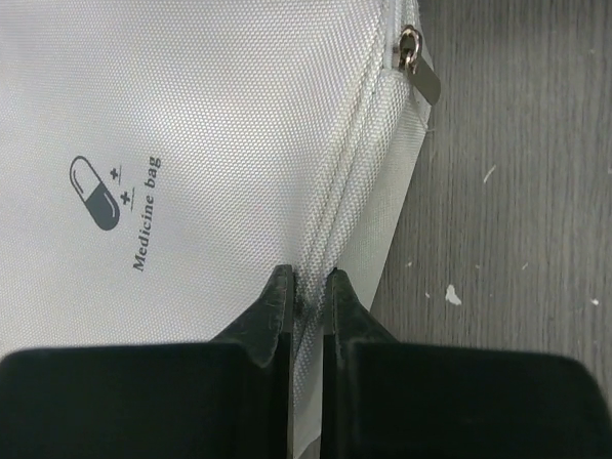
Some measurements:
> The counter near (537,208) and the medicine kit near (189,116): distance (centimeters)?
17 cm
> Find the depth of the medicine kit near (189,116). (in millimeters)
163 mm
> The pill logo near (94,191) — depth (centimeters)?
19 cm
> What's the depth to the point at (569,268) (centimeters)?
19 cm
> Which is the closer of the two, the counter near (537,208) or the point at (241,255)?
the point at (241,255)
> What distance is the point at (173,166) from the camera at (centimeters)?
17 cm
